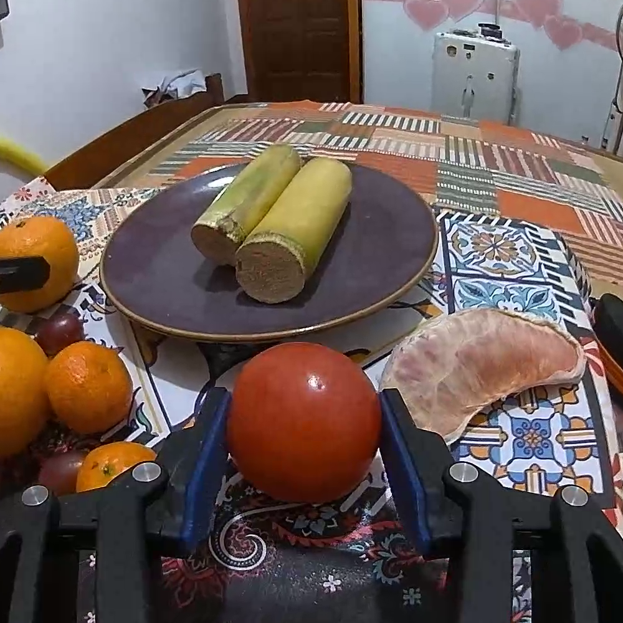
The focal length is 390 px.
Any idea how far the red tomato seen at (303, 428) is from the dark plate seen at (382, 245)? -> 13.7 cm.
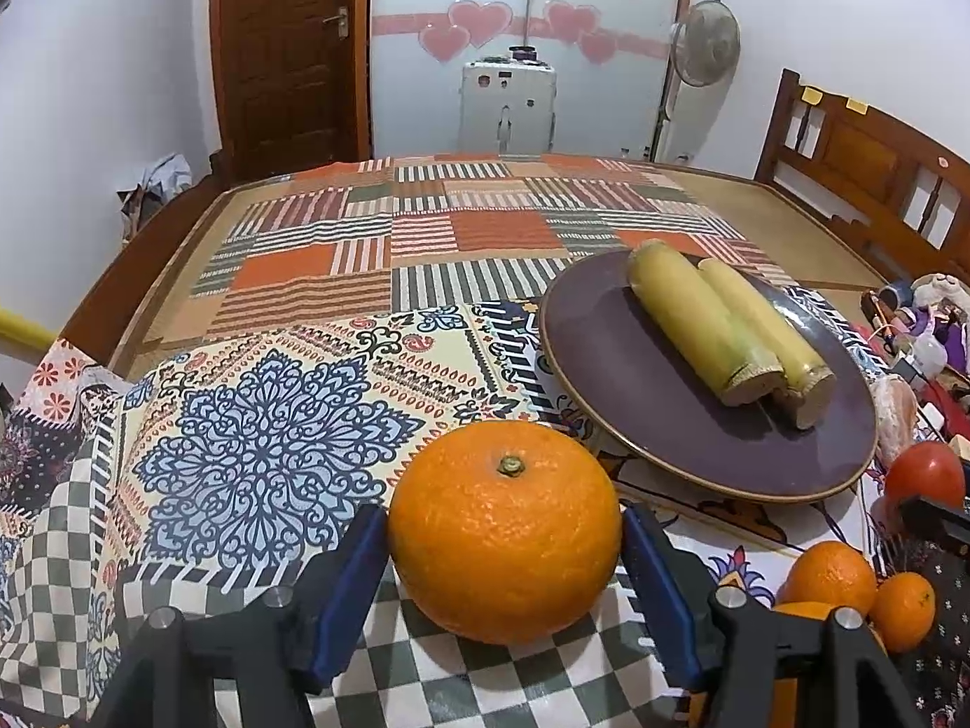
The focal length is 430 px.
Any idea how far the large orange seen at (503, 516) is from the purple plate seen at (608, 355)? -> 12.9 cm.
